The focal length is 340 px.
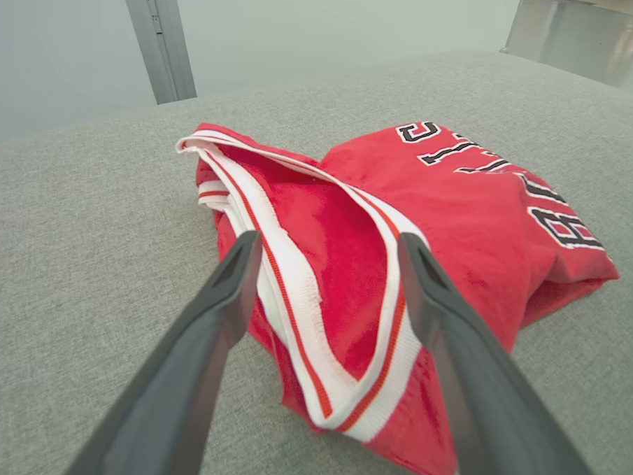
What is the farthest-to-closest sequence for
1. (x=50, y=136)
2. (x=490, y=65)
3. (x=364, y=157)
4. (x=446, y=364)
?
(x=490, y=65) > (x=50, y=136) > (x=364, y=157) > (x=446, y=364)

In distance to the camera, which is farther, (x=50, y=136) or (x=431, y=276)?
(x=50, y=136)

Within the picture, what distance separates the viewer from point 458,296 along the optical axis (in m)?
0.082

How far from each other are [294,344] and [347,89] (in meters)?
0.336

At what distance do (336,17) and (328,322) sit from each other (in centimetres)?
75.8

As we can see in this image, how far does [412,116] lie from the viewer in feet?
1.087

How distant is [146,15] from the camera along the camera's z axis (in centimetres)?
54.0

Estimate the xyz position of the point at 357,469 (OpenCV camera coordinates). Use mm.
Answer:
(16, 91, 134)

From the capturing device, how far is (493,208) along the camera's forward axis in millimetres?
146

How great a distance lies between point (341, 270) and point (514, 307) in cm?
6.8

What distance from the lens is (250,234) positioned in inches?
3.95

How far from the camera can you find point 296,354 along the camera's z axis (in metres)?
0.124

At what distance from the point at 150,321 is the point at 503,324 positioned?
0.503ft

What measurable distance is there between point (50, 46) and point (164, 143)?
0.417 meters

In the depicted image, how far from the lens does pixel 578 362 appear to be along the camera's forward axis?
0.559 ft

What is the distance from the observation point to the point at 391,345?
0.114 metres

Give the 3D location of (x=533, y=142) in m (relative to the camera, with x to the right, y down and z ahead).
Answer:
(0.197, -0.087, 0.304)

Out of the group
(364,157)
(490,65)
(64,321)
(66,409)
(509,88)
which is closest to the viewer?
(66,409)

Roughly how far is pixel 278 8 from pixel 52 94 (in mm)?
429

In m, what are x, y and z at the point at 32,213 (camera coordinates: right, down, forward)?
(-0.187, -0.016, 0.217)

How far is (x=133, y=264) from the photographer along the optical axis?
0.189 meters

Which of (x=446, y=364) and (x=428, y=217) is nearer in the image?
(x=446, y=364)

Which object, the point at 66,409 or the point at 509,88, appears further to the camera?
the point at 509,88
